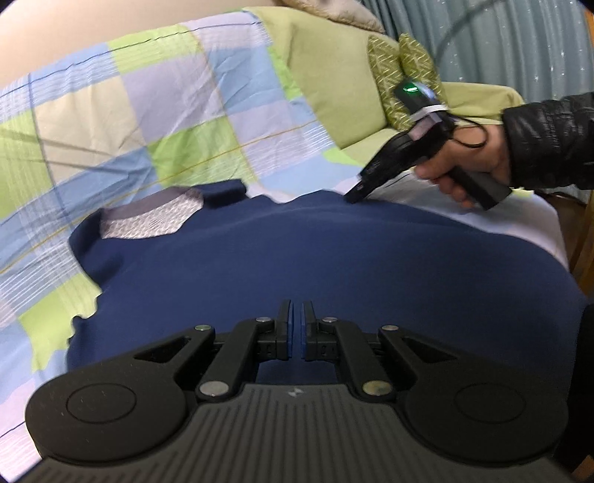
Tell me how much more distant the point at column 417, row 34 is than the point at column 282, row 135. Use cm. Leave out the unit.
47.2
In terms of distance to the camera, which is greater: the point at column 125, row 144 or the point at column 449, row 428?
point at column 125, row 144
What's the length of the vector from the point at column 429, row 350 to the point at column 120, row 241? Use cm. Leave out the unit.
42.4
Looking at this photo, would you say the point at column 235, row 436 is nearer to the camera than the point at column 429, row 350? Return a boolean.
True
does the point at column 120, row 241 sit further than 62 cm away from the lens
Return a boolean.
False
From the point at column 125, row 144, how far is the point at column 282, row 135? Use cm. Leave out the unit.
30.3
